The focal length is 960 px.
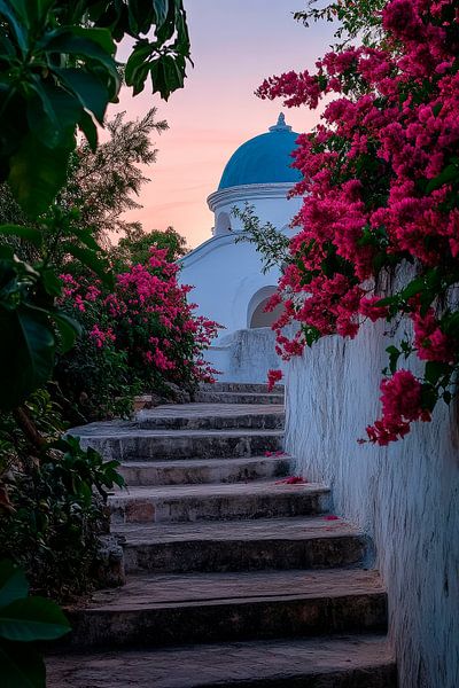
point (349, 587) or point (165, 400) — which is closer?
point (349, 587)

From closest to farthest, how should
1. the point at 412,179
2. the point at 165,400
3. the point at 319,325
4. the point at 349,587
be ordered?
the point at 412,179
the point at 349,587
the point at 319,325
the point at 165,400

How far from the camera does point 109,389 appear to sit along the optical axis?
353 inches

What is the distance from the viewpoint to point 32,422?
4.38 m

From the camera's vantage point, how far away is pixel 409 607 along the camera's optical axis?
3516mm

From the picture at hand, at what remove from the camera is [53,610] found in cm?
136

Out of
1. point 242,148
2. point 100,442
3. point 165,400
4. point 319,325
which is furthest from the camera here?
point 242,148

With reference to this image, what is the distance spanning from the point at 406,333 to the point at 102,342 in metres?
5.53

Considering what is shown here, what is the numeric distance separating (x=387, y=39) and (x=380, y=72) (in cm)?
194

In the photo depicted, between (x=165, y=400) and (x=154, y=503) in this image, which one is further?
(x=165, y=400)

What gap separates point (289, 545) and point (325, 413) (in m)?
1.29

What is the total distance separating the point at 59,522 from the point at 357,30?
16.0ft

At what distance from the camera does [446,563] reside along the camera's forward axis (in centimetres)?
297

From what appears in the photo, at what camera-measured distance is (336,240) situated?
12.0 feet

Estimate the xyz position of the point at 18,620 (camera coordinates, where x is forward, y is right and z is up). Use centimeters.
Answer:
(134, -30, -39)

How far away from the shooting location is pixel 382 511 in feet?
13.9

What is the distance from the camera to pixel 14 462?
172 inches

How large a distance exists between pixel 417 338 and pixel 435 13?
52.9 inches

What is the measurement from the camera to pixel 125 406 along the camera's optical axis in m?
8.37

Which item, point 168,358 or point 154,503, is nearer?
point 154,503

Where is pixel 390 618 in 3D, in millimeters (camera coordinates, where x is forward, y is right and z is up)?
(3951, 667, -1137)

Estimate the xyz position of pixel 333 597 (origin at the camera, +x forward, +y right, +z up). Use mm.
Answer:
(4102, 446, -1091)

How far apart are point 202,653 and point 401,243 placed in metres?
1.90
